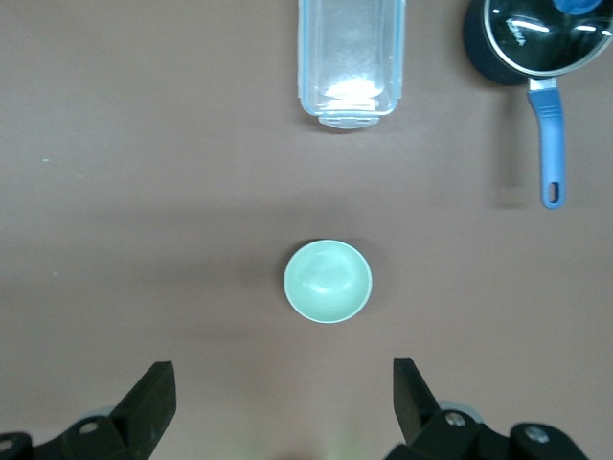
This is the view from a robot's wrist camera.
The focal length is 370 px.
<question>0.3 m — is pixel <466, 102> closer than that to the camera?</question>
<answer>No.</answer>
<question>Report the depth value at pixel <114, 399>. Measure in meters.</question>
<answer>Around 0.679 m.</answer>
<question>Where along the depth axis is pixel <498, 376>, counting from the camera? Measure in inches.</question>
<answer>About 25.5 in.</answer>
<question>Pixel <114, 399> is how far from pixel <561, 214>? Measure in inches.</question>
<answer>Just about 33.1 in.</answer>
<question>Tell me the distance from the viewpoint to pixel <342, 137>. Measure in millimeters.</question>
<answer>I'd estimate 576 mm.</answer>
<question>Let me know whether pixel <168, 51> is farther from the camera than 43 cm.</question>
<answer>Yes.</answer>
